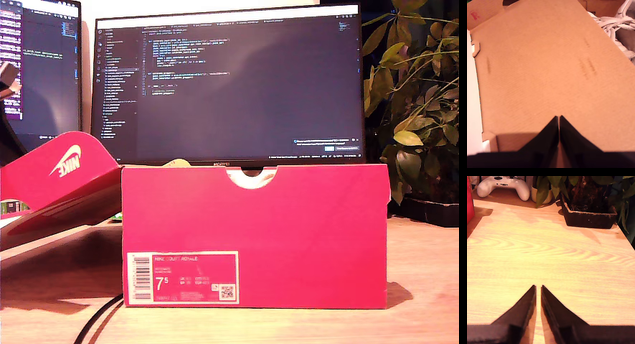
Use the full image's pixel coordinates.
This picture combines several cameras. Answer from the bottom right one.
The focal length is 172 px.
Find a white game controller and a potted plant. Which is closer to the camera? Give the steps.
White game controller: at (503, 183), depth: about 52.5 cm
Potted plant: at (590, 215), depth: about 40.8 cm
Compare the depths: 40.8 < 52.5
Answer: potted plant
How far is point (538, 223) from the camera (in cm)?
43.3
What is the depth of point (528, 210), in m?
0.489
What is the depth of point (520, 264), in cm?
31.4
